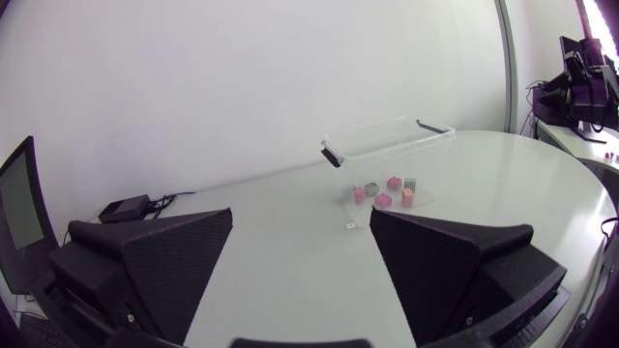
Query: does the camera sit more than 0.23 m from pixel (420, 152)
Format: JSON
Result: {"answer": true}
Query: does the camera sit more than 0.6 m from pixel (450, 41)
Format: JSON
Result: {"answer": true}
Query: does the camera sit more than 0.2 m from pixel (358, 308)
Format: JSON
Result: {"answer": true}
